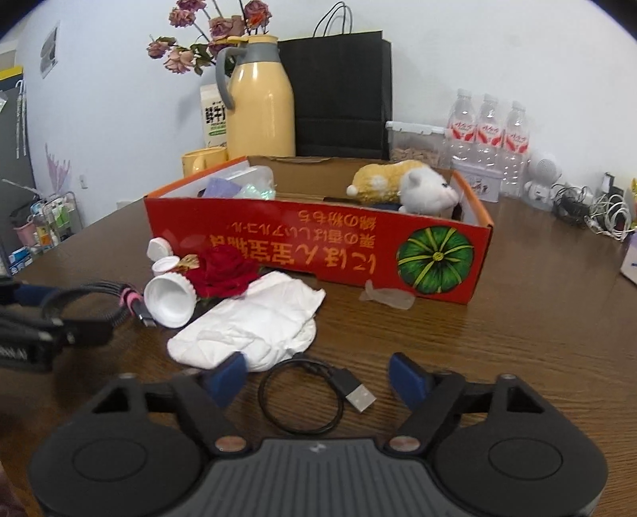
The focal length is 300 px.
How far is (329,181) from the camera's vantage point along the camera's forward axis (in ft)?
1.393

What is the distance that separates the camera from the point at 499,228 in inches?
14.78

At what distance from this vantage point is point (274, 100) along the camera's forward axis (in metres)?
0.463

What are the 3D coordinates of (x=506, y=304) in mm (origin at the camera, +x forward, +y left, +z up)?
(222, -165, -15)

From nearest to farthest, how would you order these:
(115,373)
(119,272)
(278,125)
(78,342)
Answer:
(78,342)
(115,373)
(119,272)
(278,125)

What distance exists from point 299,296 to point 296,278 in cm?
4.0

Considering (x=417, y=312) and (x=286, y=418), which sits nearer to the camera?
(x=286, y=418)

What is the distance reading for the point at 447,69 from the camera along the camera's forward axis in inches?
18.79

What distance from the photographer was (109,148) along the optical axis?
0.986 metres

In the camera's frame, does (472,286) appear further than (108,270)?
No

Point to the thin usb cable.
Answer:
(311,393)

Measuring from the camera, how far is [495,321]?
0.205m

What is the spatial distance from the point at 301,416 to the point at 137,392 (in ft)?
0.317

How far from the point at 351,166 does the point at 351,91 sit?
9.57 inches

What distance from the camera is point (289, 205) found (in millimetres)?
219

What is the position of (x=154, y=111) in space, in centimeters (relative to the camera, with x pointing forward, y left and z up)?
(80.8, 59.6, 63.6)

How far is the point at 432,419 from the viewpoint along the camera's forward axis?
65 millimetres

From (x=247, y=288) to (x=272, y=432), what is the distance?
4.63 inches
